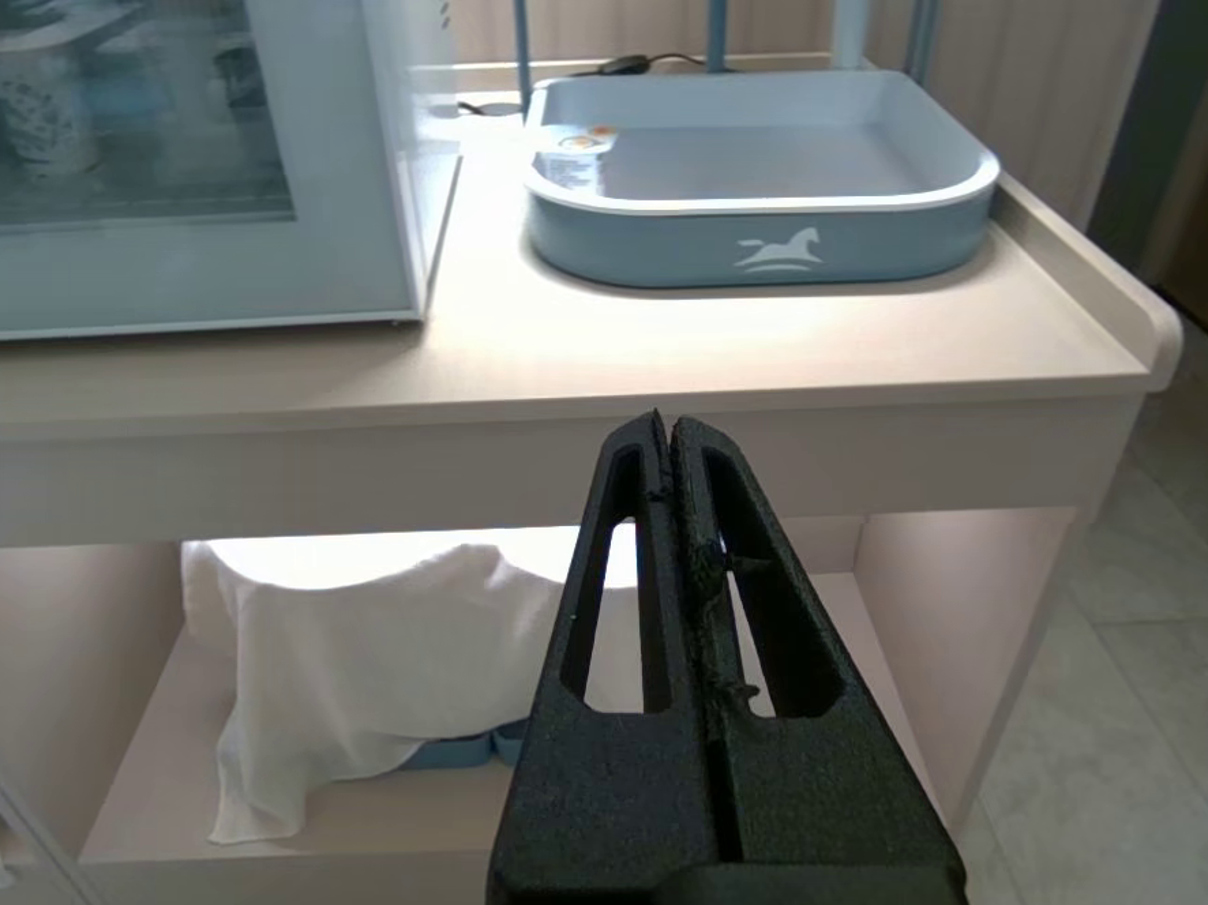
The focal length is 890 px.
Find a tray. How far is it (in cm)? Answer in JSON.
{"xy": [771, 175], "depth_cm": 77.3}
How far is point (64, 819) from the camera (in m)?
0.81
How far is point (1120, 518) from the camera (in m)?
1.72
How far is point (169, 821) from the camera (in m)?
0.85
